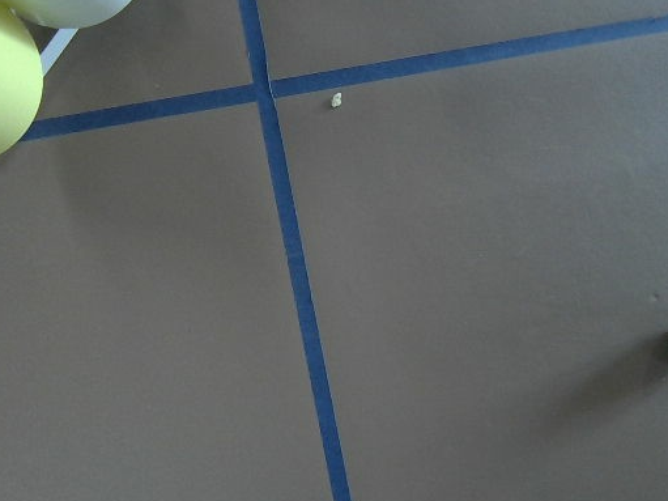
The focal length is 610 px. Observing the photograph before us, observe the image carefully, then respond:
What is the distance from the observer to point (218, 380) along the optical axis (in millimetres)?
342

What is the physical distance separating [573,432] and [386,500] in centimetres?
11.8

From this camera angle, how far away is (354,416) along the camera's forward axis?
0.349 m

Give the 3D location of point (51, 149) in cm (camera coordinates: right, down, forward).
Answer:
(-15.3, -5.4, 33.1)

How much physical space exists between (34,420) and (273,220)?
0.171 metres

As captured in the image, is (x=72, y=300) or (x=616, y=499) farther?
(x=616, y=499)

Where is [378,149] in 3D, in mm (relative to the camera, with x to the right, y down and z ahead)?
(25, -57, 344)

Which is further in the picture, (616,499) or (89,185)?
(616,499)

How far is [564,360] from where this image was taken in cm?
35.7

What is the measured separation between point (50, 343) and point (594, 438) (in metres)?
0.317

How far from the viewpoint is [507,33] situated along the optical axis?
0.348m

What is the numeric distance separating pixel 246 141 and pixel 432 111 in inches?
4.19

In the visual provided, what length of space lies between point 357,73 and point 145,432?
9.16 inches

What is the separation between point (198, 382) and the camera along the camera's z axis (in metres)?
0.341

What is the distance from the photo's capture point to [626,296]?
1.175 ft

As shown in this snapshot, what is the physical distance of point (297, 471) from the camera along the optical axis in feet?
1.139

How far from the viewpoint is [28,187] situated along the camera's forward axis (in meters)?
0.331

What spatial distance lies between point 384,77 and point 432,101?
0.030 metres

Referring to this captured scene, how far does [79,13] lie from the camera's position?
0.804 ft

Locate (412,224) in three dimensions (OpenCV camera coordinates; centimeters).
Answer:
(4.5, -1.5, 34.7)
